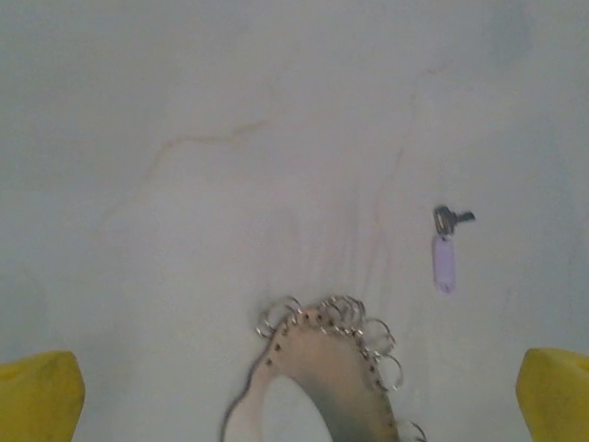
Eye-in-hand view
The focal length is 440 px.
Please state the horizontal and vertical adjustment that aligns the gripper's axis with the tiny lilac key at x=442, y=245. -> Right by 12.0cm, then down by 10.9cm.
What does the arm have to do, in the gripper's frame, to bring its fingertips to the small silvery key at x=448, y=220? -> Right by 12.8cm, then down by 9.5cm, then forward by 25.8cm.
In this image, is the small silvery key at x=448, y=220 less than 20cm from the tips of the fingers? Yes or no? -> No.
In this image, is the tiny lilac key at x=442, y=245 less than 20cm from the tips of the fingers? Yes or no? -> No.
